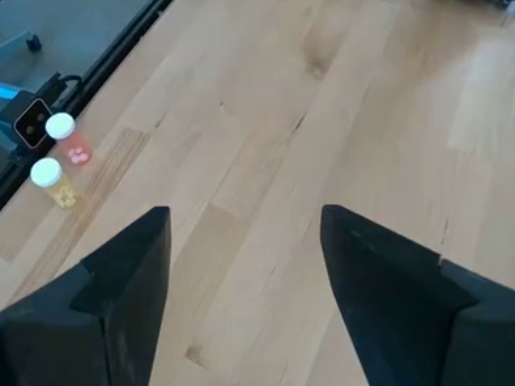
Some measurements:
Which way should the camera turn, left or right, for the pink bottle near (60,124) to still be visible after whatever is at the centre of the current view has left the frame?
Left
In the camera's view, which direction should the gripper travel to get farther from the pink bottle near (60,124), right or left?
Right
